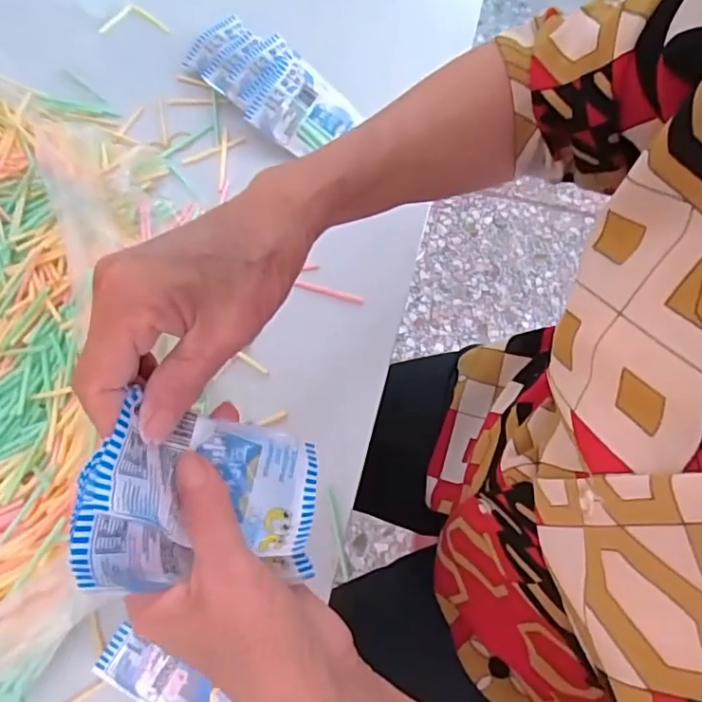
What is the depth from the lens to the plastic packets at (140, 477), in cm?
24.2
